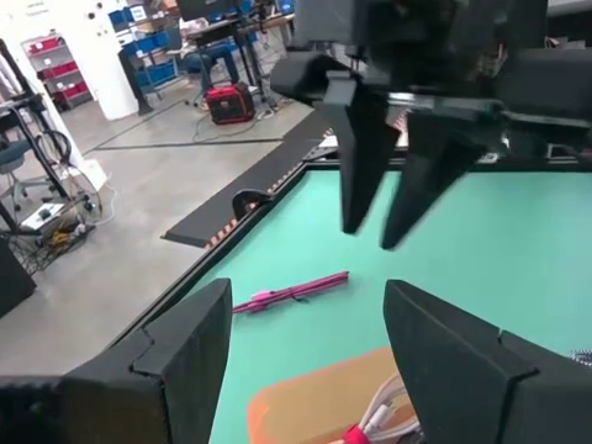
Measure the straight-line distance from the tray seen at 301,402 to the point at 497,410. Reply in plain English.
That's roughly 298 millimetres.
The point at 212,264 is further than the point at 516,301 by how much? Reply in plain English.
The point at 212,264 sits 170 millimetres further back.
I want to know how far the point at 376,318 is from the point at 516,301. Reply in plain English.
roughly 161 millimetres
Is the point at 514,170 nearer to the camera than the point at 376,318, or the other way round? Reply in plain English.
The point at 376,318.
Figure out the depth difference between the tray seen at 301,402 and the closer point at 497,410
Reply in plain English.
My estimate is 270 millimetres.
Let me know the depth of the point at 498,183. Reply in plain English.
About 731 millimetres.
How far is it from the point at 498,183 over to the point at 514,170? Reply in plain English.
approx 59 millimetres
